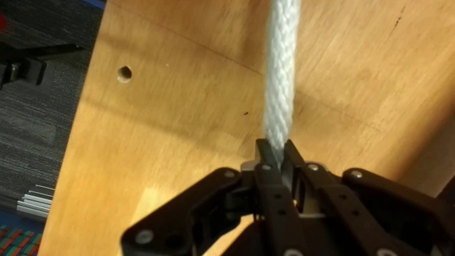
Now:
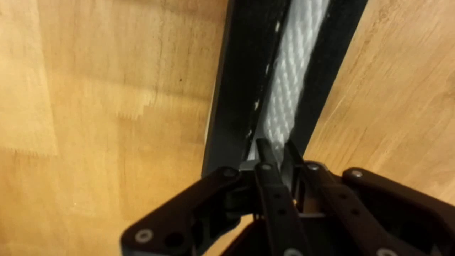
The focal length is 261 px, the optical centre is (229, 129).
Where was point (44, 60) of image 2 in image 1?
out of view
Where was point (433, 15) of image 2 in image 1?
out of view
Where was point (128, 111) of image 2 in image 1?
out of view
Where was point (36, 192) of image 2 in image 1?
out of view
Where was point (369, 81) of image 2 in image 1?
out of view
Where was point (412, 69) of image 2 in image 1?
out of view
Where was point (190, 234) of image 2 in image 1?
on the gripper
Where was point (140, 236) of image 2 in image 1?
on the gripper
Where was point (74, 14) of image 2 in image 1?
out of view
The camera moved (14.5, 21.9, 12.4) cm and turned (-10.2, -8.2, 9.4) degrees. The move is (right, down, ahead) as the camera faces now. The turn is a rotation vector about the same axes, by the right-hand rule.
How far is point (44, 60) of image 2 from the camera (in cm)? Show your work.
Same point in image 1: out of view, so can't triangulate
Depth by eye ≈ 20.0 cm
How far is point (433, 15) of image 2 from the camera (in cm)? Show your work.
Same point in image 1: out of view, so can't triangulate
Depth by eye ≈ 17.7 cm
